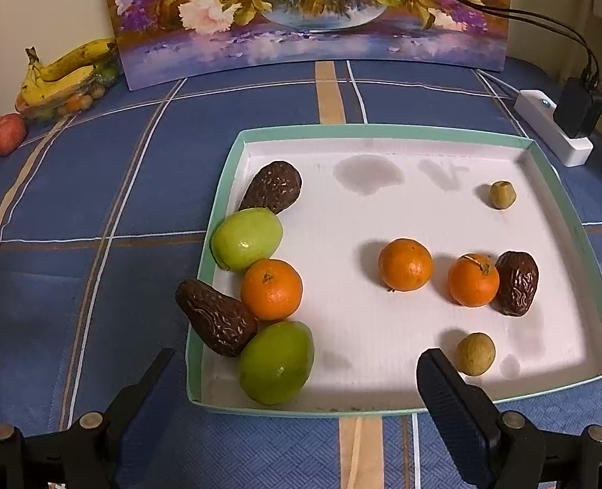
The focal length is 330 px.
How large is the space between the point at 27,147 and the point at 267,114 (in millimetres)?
433

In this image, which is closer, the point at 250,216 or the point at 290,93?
the point at 250,216

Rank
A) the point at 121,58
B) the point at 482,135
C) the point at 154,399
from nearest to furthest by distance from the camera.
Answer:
the point at 154,399 → the point at 482,135 → the point at 121,58

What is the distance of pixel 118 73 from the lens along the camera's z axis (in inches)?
18.44

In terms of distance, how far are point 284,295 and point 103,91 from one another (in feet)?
1.658

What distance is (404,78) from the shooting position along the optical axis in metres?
0.381

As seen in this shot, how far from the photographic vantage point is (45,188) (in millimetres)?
324

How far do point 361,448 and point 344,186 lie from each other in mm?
200

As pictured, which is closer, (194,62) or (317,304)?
(317,304)

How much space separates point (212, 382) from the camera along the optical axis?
18.9 centimetres

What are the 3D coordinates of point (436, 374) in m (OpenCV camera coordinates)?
(0.042, 0.040, 0.090)

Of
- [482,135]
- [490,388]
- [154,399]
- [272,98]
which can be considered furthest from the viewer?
[272,98]

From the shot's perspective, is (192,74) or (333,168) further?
(192,74)

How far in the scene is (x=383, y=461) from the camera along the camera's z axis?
0.157 metres

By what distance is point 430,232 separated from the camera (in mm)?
242

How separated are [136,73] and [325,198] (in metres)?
0.391

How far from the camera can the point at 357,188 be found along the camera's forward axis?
272mm

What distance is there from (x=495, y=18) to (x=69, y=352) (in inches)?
25.48

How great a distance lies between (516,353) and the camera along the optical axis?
182 mm

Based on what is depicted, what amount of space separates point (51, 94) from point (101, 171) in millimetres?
253

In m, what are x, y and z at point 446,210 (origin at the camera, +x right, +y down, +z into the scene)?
(0.119, -0.029, 0.253)

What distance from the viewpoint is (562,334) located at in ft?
0.602

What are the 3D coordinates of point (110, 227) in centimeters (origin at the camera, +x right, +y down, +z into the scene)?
(-17.9, -1.8, 27.5)
